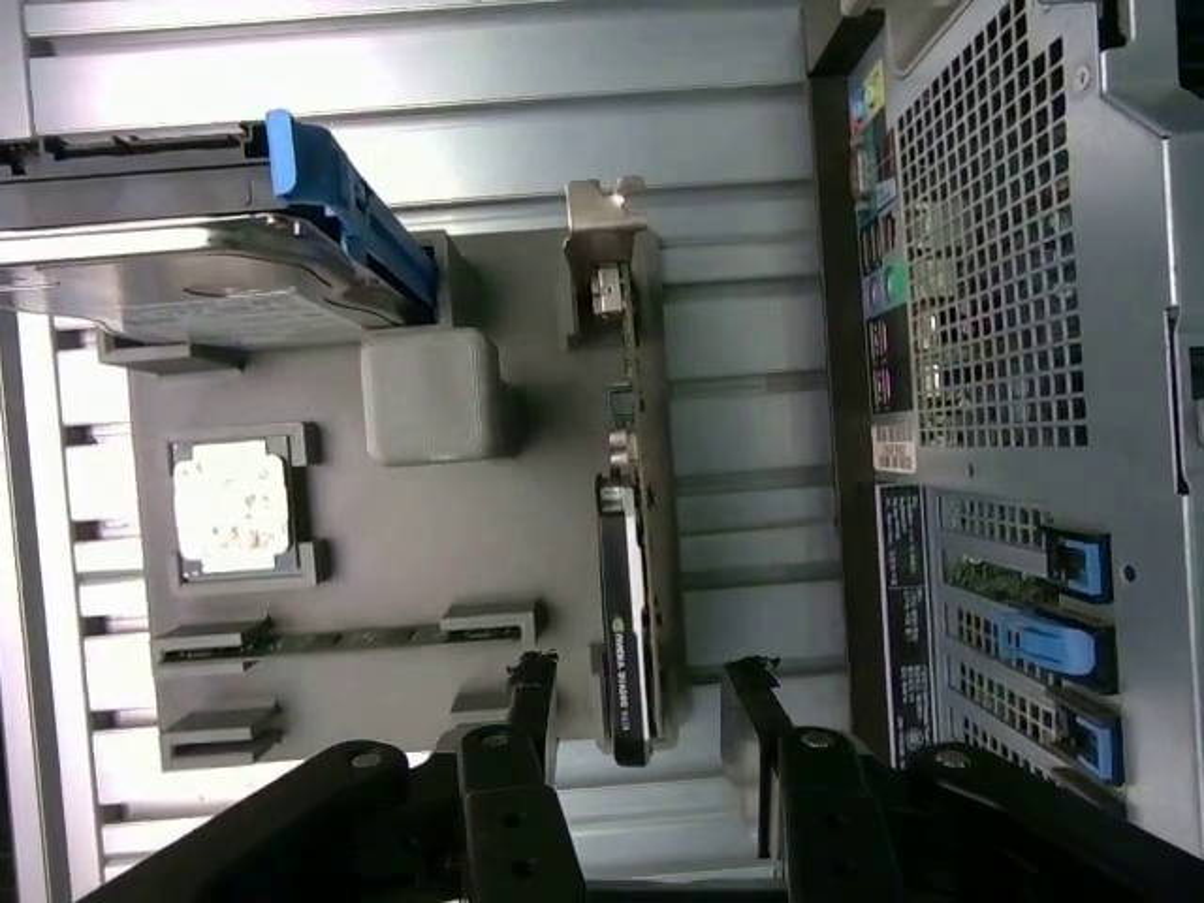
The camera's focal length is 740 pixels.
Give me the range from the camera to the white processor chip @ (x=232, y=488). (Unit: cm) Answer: around 28.3 cm
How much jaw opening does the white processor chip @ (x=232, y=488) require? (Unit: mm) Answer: around 44 mm
